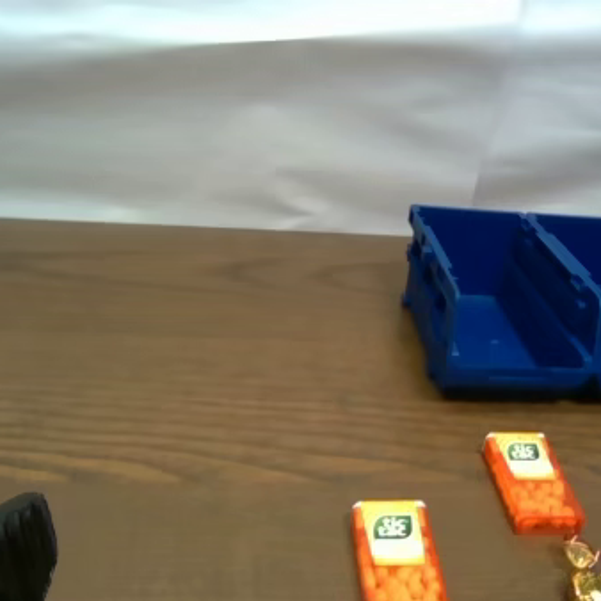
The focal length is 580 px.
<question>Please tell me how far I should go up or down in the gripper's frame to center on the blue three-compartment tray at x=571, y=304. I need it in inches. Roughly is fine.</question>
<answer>down by 4 inches</answer>
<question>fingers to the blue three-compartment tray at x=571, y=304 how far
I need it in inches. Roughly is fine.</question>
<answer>roughly 14 inches</answer>
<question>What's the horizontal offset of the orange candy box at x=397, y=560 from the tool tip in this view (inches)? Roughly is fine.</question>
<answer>right by 1 inch</answer>
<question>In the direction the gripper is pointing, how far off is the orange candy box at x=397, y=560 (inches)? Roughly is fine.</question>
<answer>roughly 5 inches</answer>
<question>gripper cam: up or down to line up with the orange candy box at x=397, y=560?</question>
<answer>down</answer>
